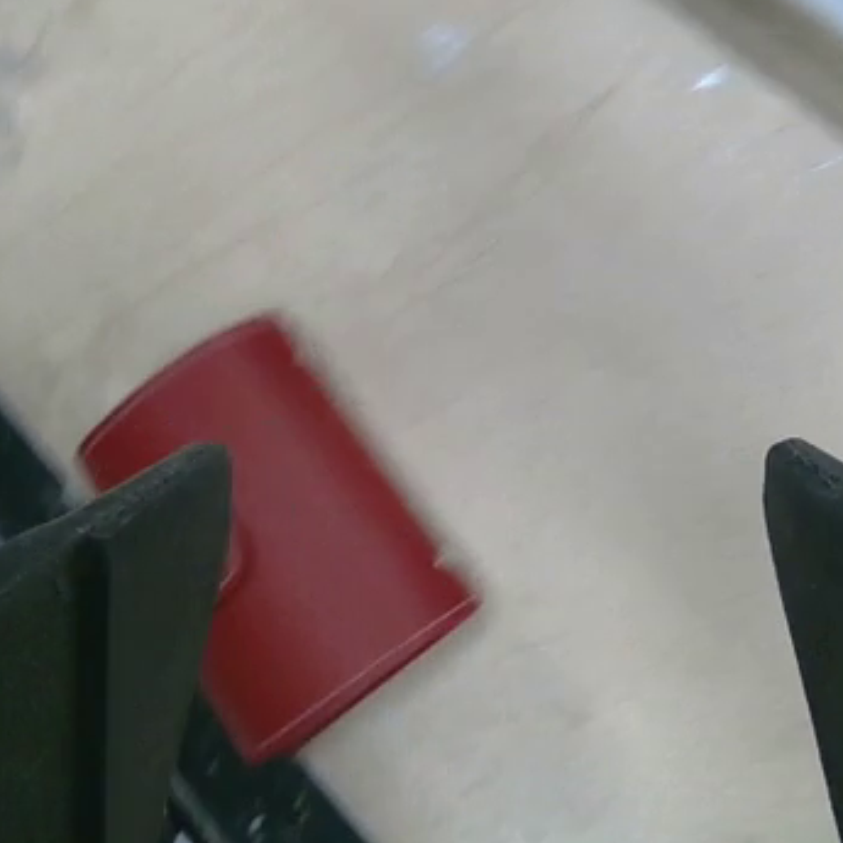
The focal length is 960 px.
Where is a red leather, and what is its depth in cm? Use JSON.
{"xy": [335, 590], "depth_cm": 25.7}
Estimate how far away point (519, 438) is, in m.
0.278
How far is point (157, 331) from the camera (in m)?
0.303
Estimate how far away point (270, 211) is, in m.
0.304
